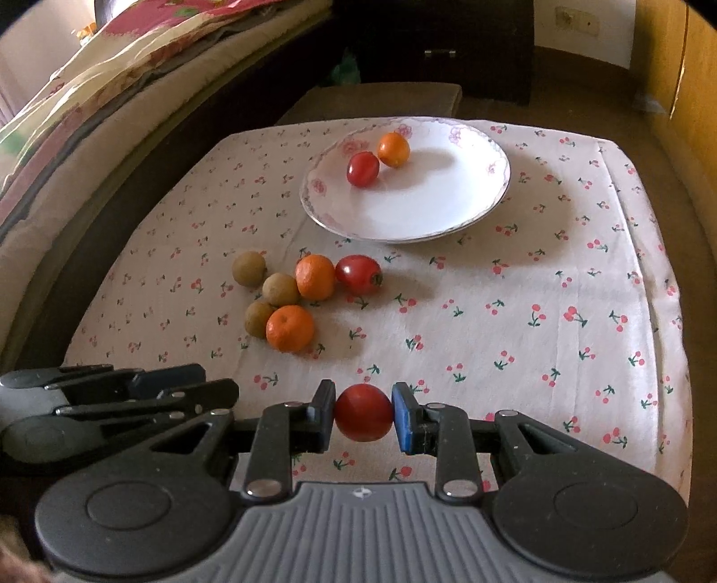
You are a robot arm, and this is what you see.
Q1. the cherry-print cloth located at (559, 314) or the red tomato located at (363, 169) nearer to camera
A1. The cherry-print cloth

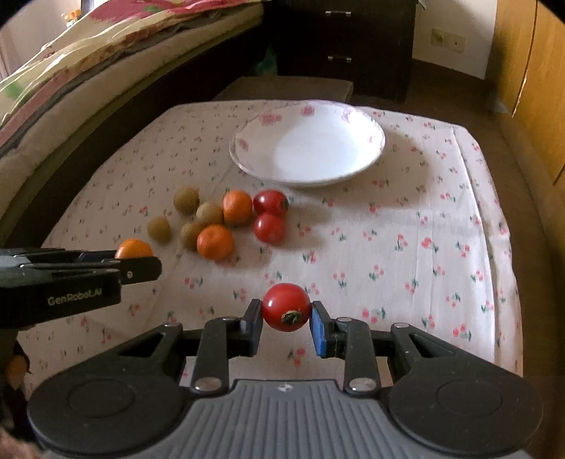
Q2. the small table located at (424, 219) or the white plate located at (307, 145) nearer to camera
A2. The small table

